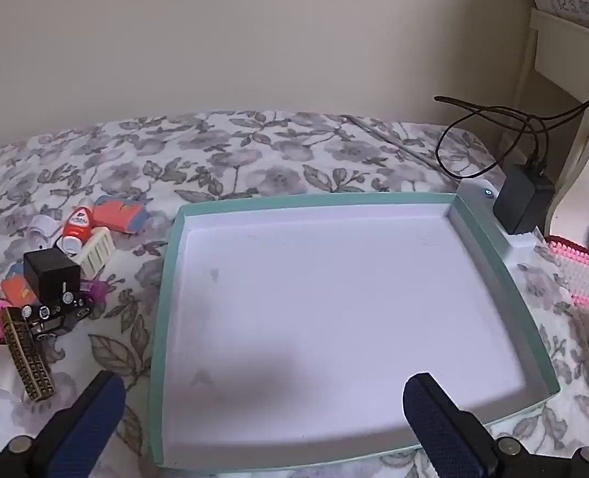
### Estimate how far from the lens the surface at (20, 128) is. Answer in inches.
21.3 inches.

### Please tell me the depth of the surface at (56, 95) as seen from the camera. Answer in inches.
20.1 inches.

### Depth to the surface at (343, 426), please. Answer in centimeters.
19.5 centimeters.

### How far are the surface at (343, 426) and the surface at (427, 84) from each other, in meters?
0.551 meters.

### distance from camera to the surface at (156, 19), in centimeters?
44.3 centimeters.

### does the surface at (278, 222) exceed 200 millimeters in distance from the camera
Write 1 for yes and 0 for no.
1

